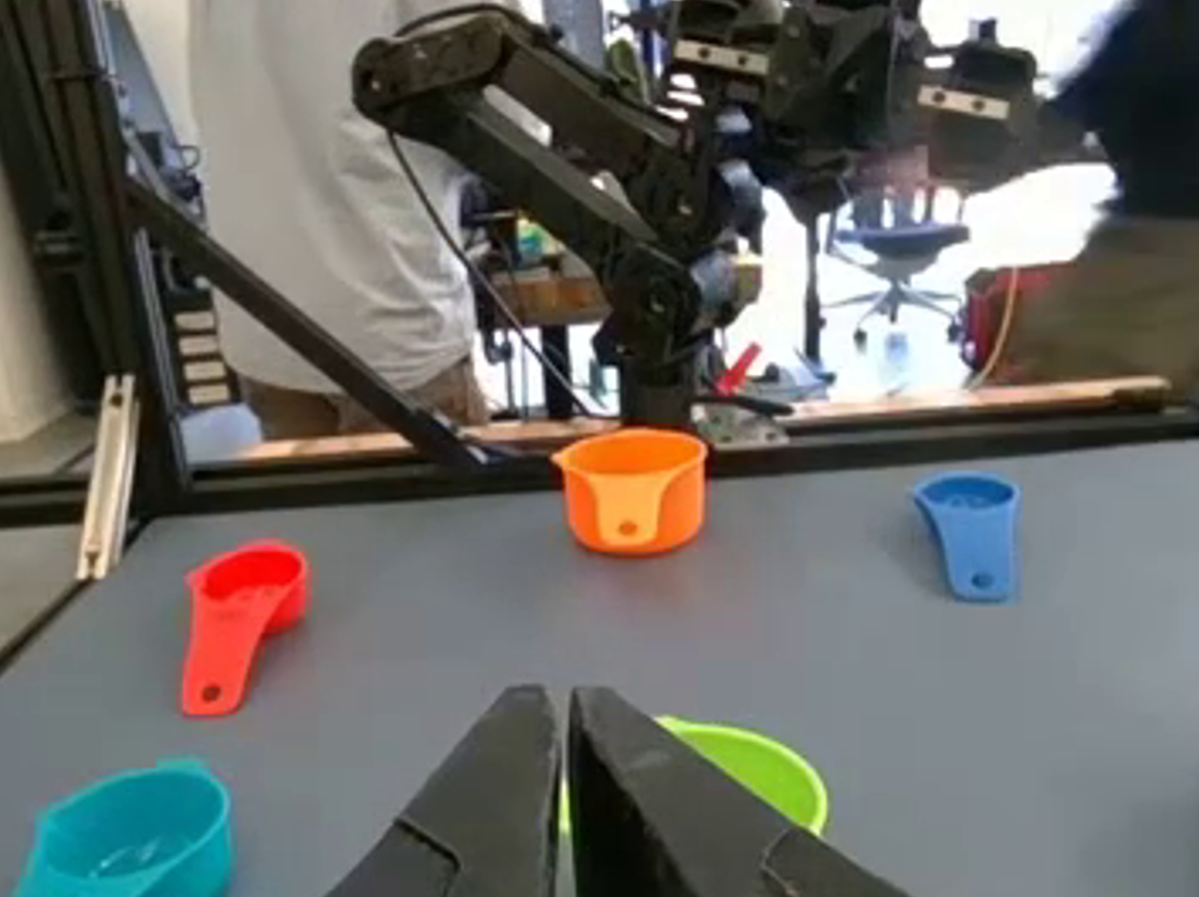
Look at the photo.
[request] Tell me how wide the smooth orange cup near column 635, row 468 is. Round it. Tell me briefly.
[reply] The smooth orange cup near column 635, row 468: about 8 cm.
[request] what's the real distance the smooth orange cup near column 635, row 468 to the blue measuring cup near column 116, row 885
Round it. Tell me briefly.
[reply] Roughly 45 cm.
